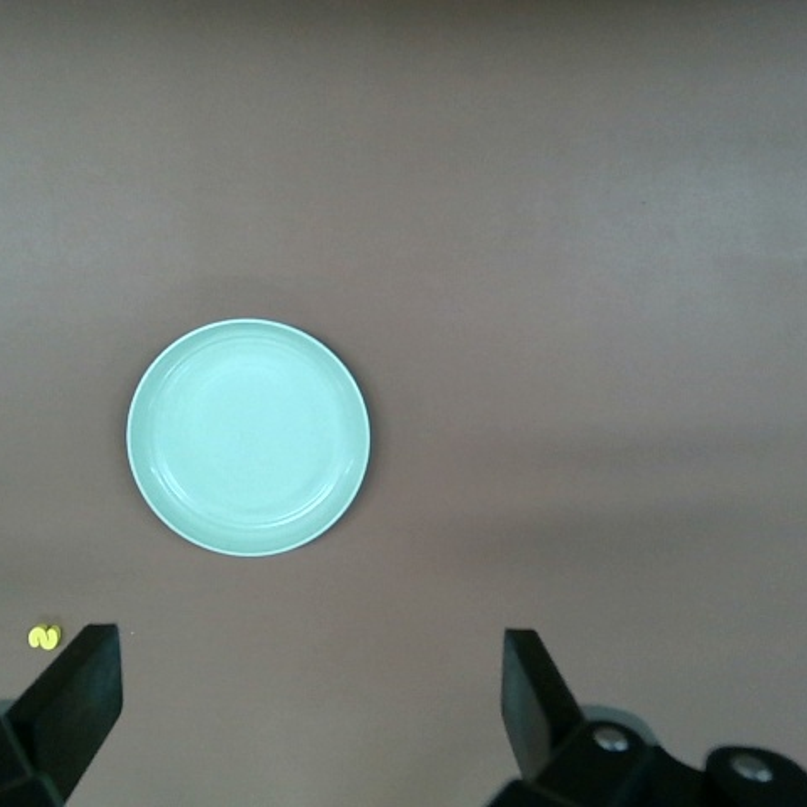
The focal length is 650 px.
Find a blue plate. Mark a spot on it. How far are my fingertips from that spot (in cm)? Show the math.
Where the fingertips would meet: at (317, 643), depth ≈ 16.4 cm
Blue plate: at (249, 432), depth ≈ 55.4 cm
Forward = object depth - fingertip depth = 55.4 - 16.4 = 39.0 cm
Right of the fingertips ≈ -8.3 cm
Down from the fingertips ≈ -3.7 cm
Total distance = √(forward² + right² + down²) = √(39.0² + (-8.3)² + (-3.7)²) = 40.0 cm
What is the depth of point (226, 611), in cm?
58.0
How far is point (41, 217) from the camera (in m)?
0.53
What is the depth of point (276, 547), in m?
0.55
